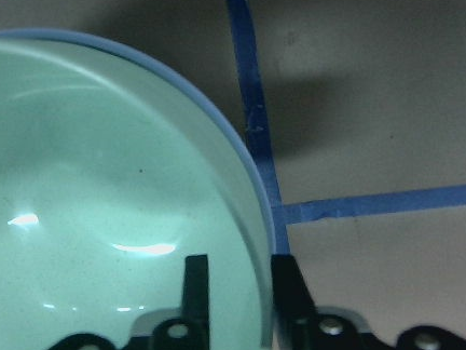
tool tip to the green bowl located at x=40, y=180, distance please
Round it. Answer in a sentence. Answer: The Euclidean distance from the gripper fingertips to the green bowl located at x=40, y=180 is 11 cm.
